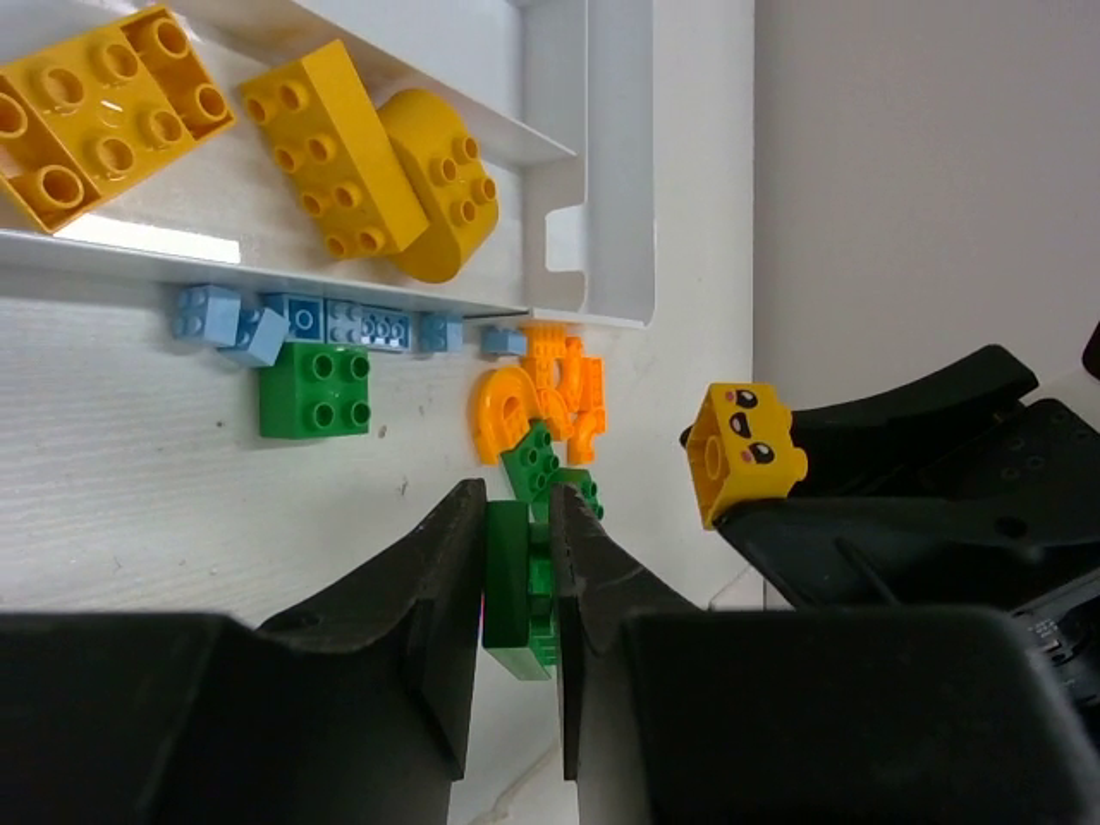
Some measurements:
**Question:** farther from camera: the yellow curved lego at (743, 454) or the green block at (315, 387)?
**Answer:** green block

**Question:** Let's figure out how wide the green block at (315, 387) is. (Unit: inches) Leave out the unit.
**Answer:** 1.4

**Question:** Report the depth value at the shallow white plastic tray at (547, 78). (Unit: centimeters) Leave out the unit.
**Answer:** 33.2

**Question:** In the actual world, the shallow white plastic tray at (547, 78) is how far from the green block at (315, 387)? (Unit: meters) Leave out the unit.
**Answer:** 0.209

